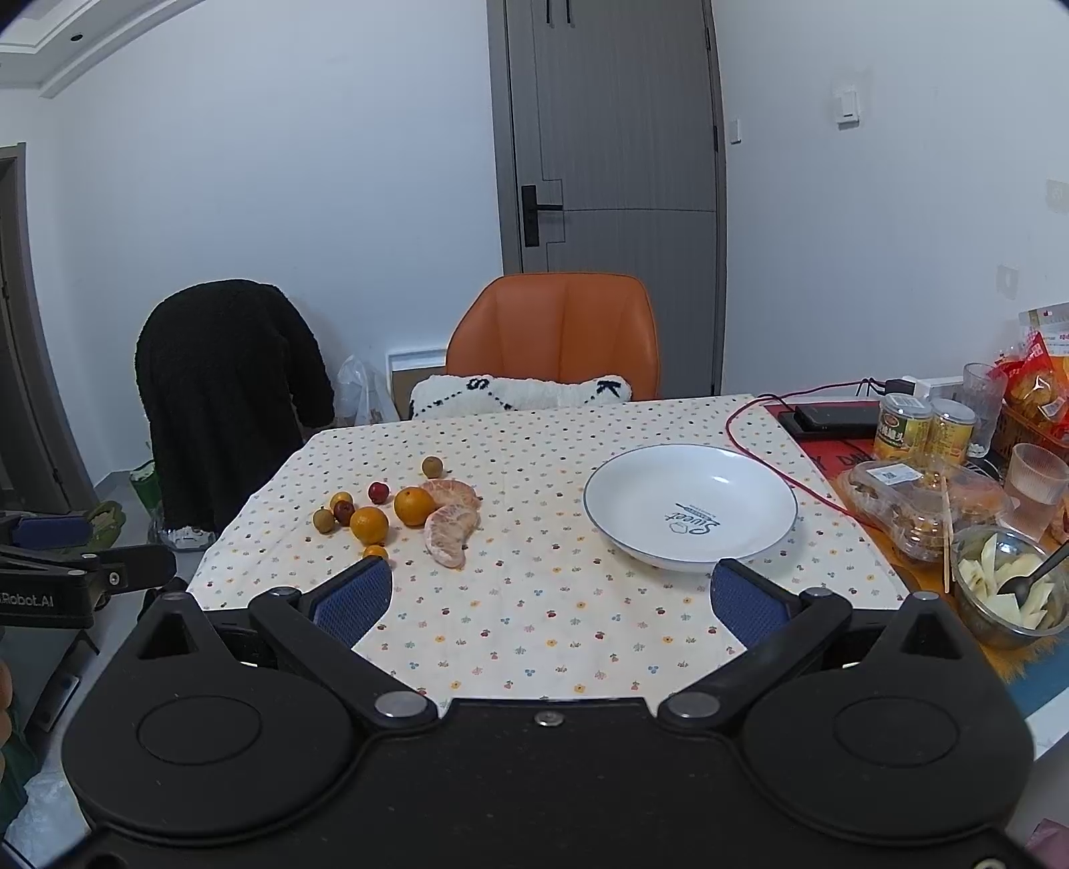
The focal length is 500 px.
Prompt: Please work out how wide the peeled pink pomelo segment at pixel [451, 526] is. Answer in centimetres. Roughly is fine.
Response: The physical width of the peeled pink pomelo segment at pixel [451, 526] comes out to 4 centimetres.

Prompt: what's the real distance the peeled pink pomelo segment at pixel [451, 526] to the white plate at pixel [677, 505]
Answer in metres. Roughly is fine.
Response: The Euclidean distance from the peeled pink pomelo segment at pixel [451, 526] to the white plate at pixel [677, 505] measures 0.23 metres.

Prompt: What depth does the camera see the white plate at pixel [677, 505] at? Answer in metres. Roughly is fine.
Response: The white plate at pixel [677, 505] appears at a camera distance of 0.51 metres.

